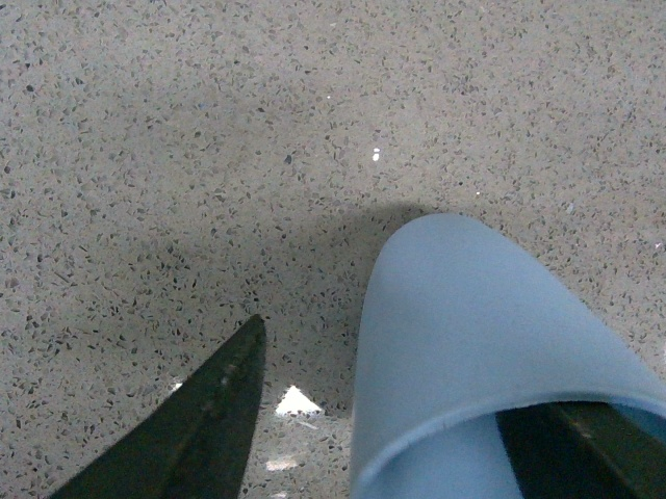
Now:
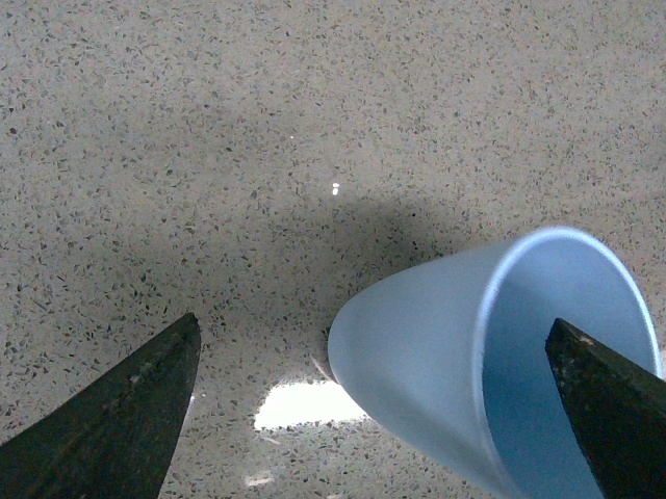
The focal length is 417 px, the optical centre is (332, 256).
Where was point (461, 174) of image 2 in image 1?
[512, 139]
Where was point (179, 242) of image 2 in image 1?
[208, 211]
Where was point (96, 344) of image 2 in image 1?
[121, 320]
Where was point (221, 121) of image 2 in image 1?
[252, 78]
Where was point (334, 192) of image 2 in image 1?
[375, 158]
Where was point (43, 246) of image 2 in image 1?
[64, 214]
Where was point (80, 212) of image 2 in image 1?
[103, 177]
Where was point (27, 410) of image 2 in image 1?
[50, 388]
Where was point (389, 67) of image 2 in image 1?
[434, 20]
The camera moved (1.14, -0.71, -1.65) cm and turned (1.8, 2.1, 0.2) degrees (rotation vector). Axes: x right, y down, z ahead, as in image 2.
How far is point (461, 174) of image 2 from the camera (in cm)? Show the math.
Same point in image 1: (512, 139)
Lens distortion: small
Without the rotation = (512, 139) rotated by (-1.8, -2.1, -0.2) degrees = (492, 154)
Disparity in x = 492 − 461 = 31 px
Pixels from centre = 492 − 332 = 160 px
Depth = (focal length × move right − pixels from centre × move ahead) ÷ disparity = (417 × 1.14 − 160 × (-1.65)) ÷ 31 = (475.38 − (-264)) ÷ 31 = 739.38 ÷ 31 = 23.9 cm
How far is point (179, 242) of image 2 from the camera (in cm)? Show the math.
Same point in image 1: (208, 211)
Lens distortion: small
Without the rotation = (208, 211) rotated by (-1.8, -2.1, -0.2) degrees = (191, 224)
Disparity in y = 224 − 242 = -18 px
Pixels from centre = 224 − 256 = -32 px
Depth = (focal length × move down − pixels from centre × move ahead) ÷ disparity = (417 × (-0.71) − (-32) × (-1.65)) ÷ (-18) = (-296.07 − 52.8) ÷ (-18) = -348.87 ÷ (-18) = 19.4 cm
